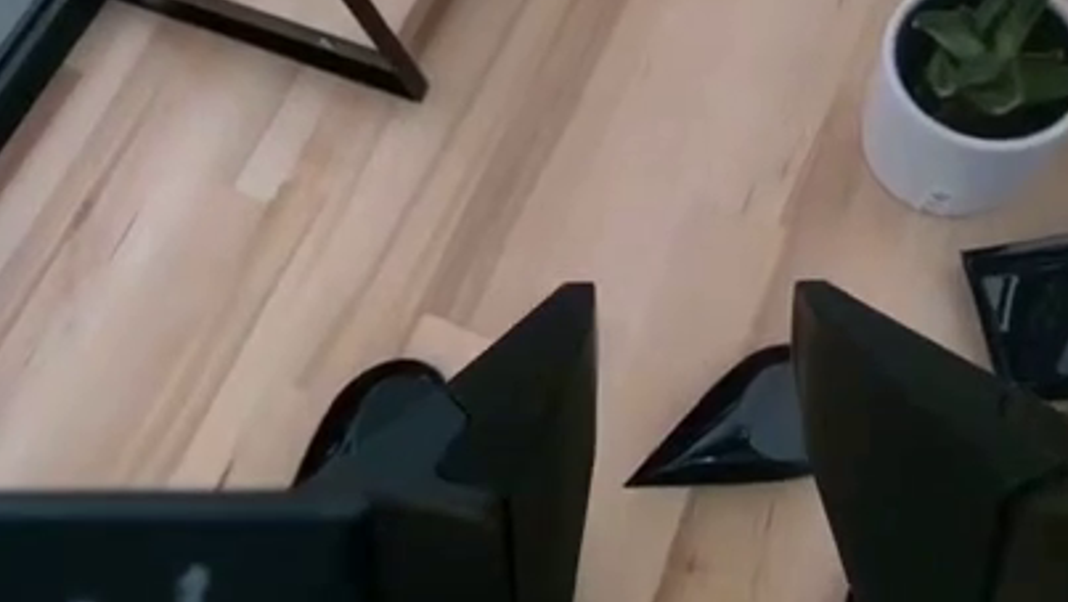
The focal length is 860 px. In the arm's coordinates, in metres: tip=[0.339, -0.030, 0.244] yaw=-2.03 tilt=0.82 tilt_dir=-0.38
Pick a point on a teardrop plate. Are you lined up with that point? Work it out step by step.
Teardrop plate: at (727, 441)
Going straight down, the gripper lands at: (707, 517)
Offset right in the image ≈ 0.009 m
Offset up in the image ≈ 0.025 m
Image right, in the arm's axes = (cos(yaw), sin(yaw)) = (cos(-2.03), sin(-2.03)) = (-0.443, -0.896)
Image up, in the arm's axes = (-sin(yaw), cos(yaw)) = (0.896, -0.443)
Move = offset right × image right + offset up × image up = 0.009 × (-0.443, -0.896) + 0.025 × (0.896, -0.443) = (0.018, -0.019) m
Goal = tip + move = (0.339, -0.030) + (0.018, -0.019) = (0.357, -0.049) m
Distance to move = √(0.018² + (-0.019)²) = 0.026 m
Lined up (within 0.02 m)? 0.026 ≥ 0.02, so no
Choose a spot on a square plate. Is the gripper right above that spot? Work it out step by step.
Square plate: at (1050, 295)
Going straight down, the gripper lands at: (707, 517)
Offset right in the image ≈ 0.139 m
Offset up in the image ≈ 0.079 m
Image right, in the arm's axes = (cos(yaw), sin(yaw)) = (cos(-2.03), sin(-2.03)) = (-0.443, -0.896)
Image up, in the arm's axes = (-sin(yaw), cos(yaw)) = (0.896, -0.443)
Move = offset right × image right + offset up × image up = 0.139 × (-0.443, -0.896) + 0.079 × (0.896, -0.443) = (0.009, -0.160) m
Goal = tip + move = (0.339, -0.030) + (0.009, -0.160) = (0.348, -0.190) m
Distance to move = √(0.009² + (-0.160)²) = 0.160 m
Lined up (within 0.02 m)? 0.160 ≥ 0.02, so no
